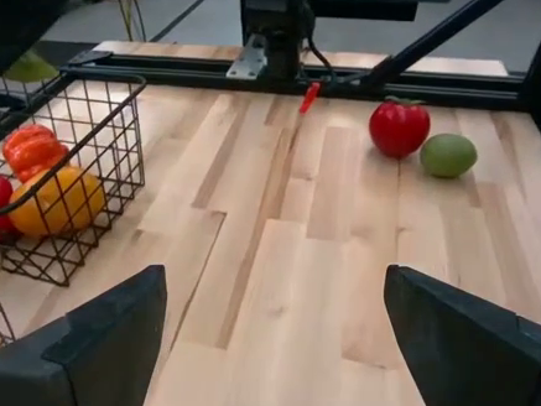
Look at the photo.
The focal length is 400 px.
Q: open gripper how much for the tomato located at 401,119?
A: 2.6 inches
